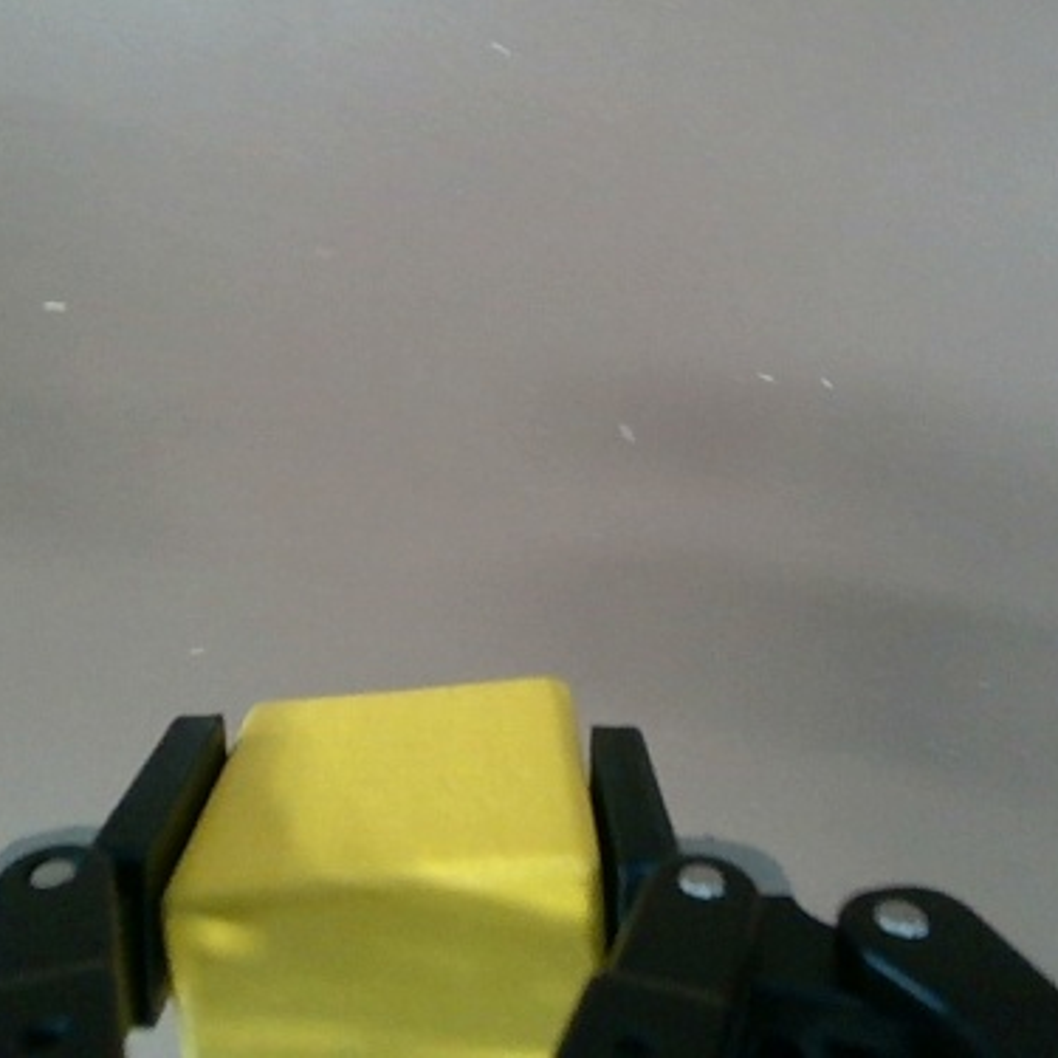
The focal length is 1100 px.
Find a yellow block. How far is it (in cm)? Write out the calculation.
Pixel: (382, 890)
Edge pixels: (179, 868), (599, 868)
Size in pixels = 599 - 179 = 420 px
True size: about 4.9 cm
Distance from the camera = focal length * true size / size in pixels = 1100 * 4.9 / 420 = 12.8 cm
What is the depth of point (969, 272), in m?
0.374
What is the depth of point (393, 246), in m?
0.388
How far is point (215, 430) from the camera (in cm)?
41.1
